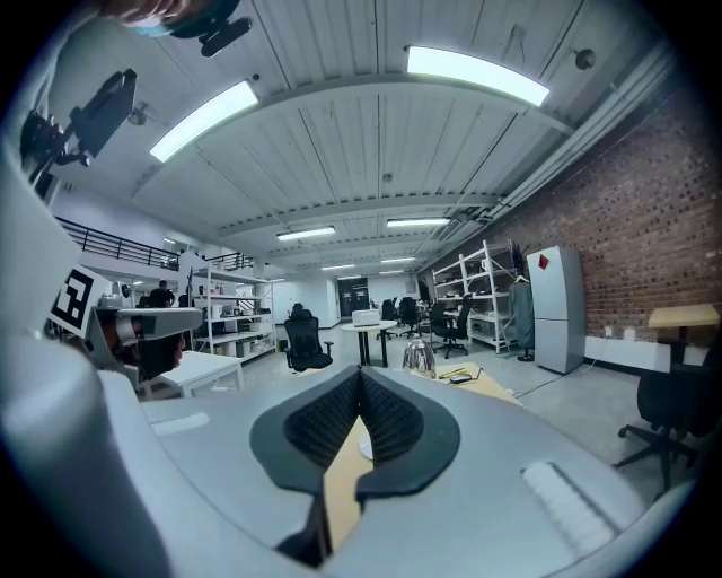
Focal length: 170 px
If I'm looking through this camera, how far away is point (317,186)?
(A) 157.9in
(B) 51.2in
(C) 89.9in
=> C
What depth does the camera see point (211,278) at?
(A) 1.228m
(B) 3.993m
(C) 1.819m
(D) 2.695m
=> D
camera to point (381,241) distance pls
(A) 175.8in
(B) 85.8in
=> A
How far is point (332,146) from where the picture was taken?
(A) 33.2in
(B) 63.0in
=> B
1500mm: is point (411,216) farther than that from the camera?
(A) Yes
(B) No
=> A
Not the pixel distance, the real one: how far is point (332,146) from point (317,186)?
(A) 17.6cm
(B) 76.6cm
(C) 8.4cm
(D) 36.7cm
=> B
